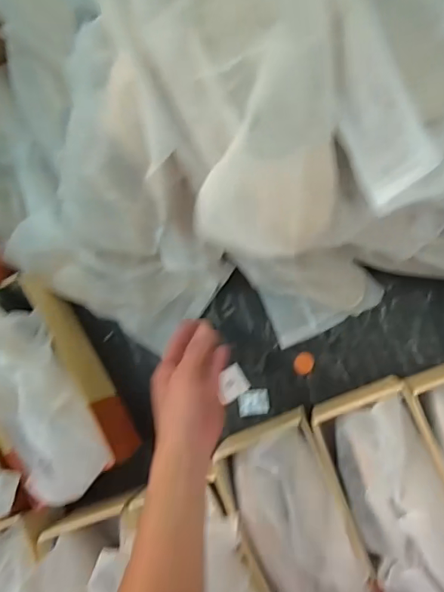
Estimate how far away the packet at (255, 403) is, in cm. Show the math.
Endpoints: (237, 403), (269, 403)
Real size ≈ 4.5 cm
Size in pixels = 269 - 237 = 32 px
Focal length ≈ 460 px
Distance = focal length × real size / size in pixels = 460 × 4.5 / 32 = 64.7 cm
